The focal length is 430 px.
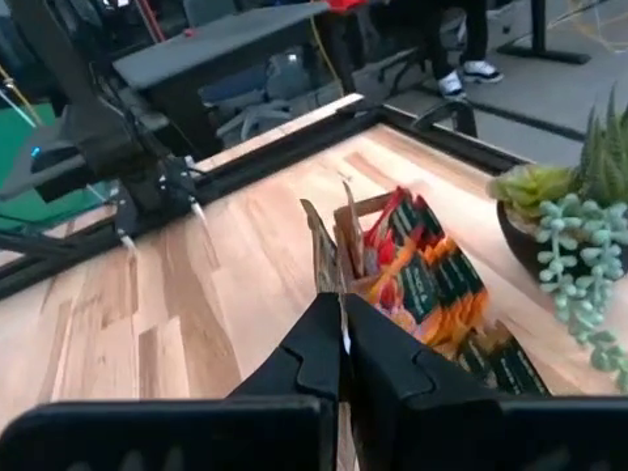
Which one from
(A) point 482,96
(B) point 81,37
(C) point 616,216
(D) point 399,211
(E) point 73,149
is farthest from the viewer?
(A) point 482,96

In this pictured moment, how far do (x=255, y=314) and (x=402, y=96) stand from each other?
3.085 metres

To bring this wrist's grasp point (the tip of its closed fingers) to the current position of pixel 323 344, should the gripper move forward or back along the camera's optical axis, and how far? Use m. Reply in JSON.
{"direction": "back", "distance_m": 0.035}

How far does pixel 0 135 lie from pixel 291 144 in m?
3.159

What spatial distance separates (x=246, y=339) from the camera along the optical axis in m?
0.372

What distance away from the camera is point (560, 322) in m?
0.293

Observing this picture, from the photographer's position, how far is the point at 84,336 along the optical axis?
1.466 feet

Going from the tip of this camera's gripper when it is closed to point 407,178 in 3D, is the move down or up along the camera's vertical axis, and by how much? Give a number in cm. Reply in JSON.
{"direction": "up", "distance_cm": 8.6}

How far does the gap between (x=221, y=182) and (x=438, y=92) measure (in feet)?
9.054

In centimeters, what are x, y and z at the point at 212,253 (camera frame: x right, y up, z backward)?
(-12.3, -2.1, -50.7)

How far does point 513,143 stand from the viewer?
7.095ft

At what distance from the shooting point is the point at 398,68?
334.3 centimetres

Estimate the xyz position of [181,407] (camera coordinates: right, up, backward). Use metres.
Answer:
(-0.011, -0.014, -0.034)

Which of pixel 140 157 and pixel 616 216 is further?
pixel 140 157

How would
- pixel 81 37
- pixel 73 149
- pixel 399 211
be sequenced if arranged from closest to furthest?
1. pixel 399 211
2. pixel 81 37
3. pixel 73 149

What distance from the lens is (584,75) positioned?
252.6 centimetres

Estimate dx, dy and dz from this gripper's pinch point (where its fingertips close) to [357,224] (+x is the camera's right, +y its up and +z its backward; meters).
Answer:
(0.028, 0.028, -0.246)

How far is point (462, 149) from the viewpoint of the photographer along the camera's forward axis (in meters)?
0.501

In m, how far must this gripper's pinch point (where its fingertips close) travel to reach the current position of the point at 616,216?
0.221

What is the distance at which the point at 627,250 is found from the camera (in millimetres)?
264

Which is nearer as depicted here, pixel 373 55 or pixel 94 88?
pixel 94 88

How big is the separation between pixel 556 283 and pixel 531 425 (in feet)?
0.910

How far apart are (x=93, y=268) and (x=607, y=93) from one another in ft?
8.667

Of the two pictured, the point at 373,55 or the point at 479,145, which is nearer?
the point at 479,145

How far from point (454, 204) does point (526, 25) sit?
12.427ft

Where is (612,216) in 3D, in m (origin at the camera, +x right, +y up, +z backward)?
(0.175, 0.011, -0.250)

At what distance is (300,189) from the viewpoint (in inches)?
22.45
